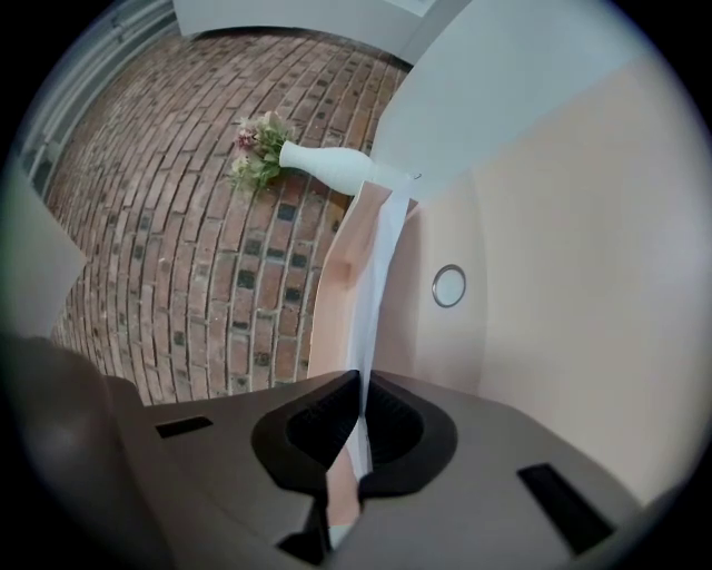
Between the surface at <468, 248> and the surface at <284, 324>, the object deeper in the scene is the surface at <284, 324>.
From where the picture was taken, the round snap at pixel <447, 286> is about 11.1 centimetres away.
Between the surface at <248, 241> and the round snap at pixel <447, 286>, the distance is 43.6 centimetres.
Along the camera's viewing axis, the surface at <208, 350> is 33.8 centimetres out.
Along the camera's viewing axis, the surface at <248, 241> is 36.4 centimetres out.
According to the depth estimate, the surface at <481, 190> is 9.3 centimetres from the camera.
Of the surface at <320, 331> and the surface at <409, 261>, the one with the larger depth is the surface at <320, 331>.
